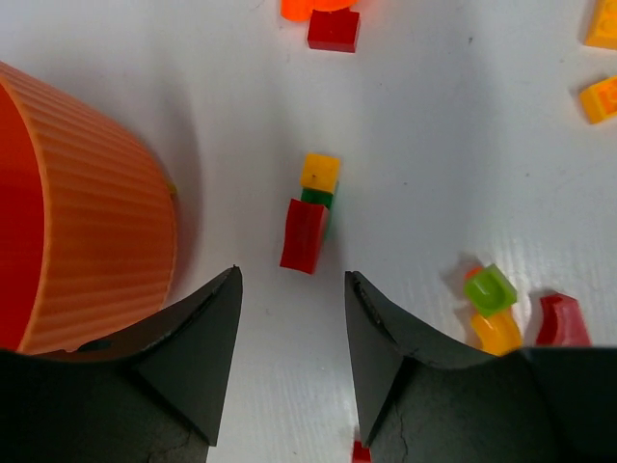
**Question:** Which sideways nudge to the yellow brick located at (320, 173) is the risky one with the green brick located at (489, 289) nearby, left or right from the camera's view? Format: JSON
**Answer:** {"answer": "right"}

**Question:** To bring the yellow brick located at (320, 173) toward the green brick located at (489, 289), should the gripper drag it rightward in the image? Format: JSON
**Answer:** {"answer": "yes"}

